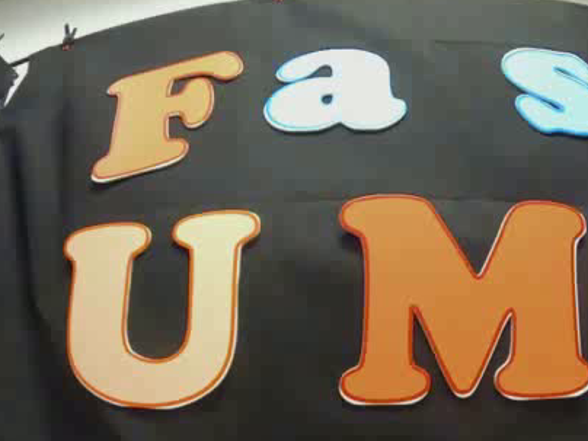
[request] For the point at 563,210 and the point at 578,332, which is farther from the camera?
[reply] My answer is the point at 563,210.
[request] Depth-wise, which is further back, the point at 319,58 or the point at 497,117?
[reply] That would be the point at 319,58.
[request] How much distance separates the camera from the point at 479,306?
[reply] 21.8 inches, roughly.
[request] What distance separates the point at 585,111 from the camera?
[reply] Looks like 26.2 inches.
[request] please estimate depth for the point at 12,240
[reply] Approximately 34.0 inches.
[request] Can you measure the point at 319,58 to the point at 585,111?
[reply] Just about 19.0 inches.
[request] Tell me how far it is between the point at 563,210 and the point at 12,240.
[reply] Straight line: 39.8 inches.
